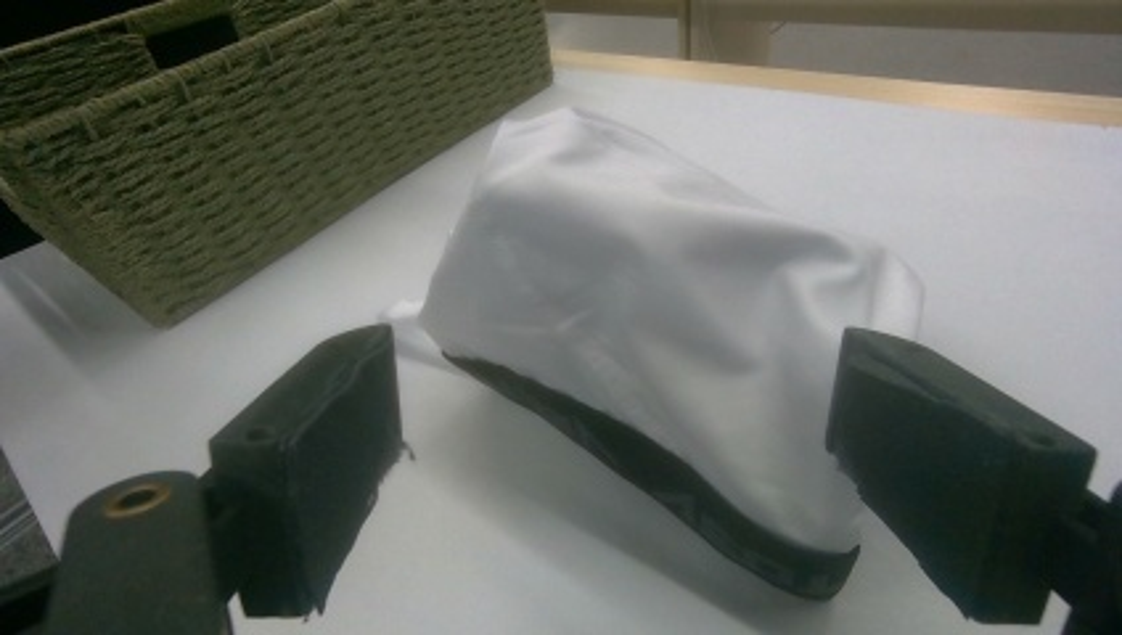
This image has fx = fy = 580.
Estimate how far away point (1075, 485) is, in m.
0.06
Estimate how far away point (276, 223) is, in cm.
36.7
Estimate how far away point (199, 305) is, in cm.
34.4
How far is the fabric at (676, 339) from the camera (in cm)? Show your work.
Actual size ≈ 7.5 cm
Edges: (635, 427), (745, 195)
Apparent size = √((745 - 635)² + (427 - 195)²) = 257 px
Distance = focal length × actual size / apparent size = 580 × 7.5 / 257 = 16.9 cm
